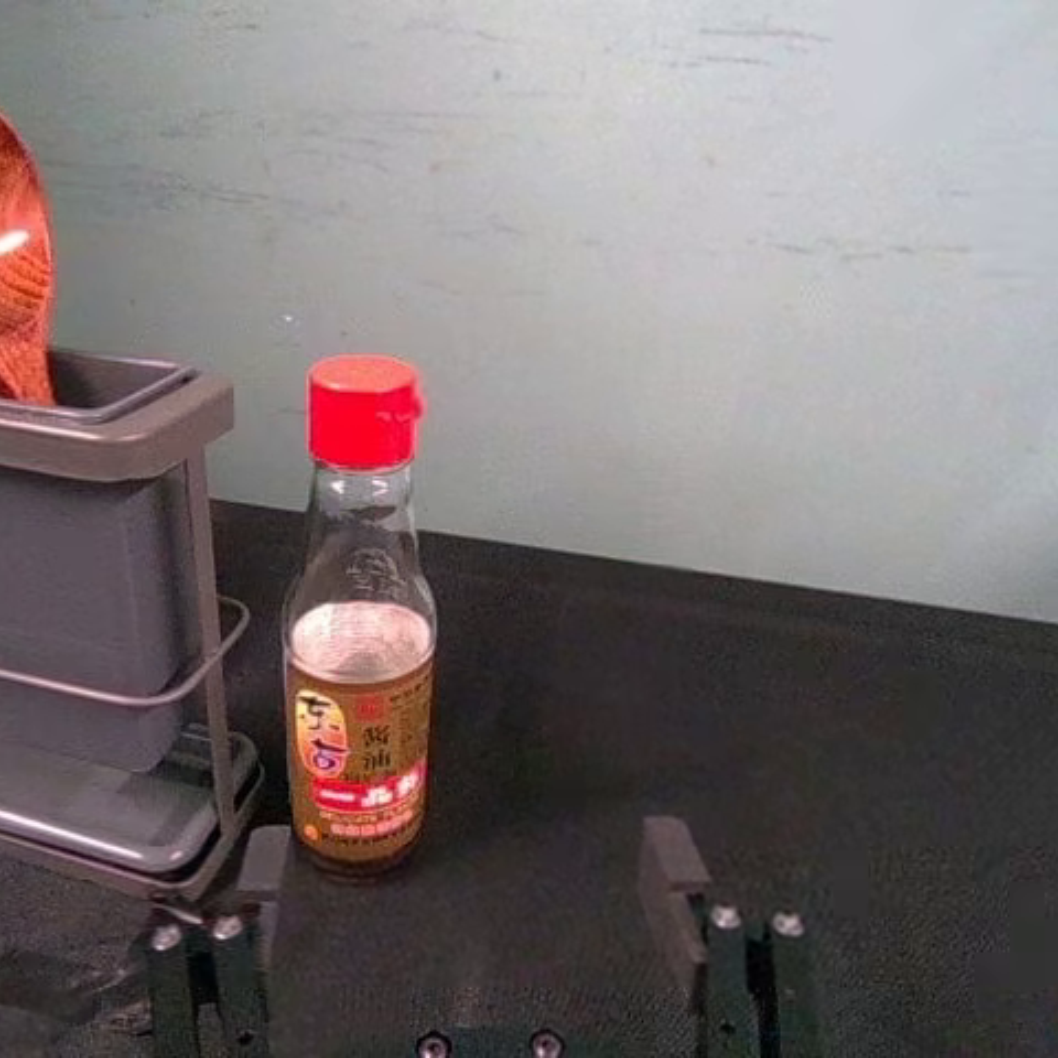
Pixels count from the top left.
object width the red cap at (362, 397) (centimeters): 3.0
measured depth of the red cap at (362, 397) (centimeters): 22.6
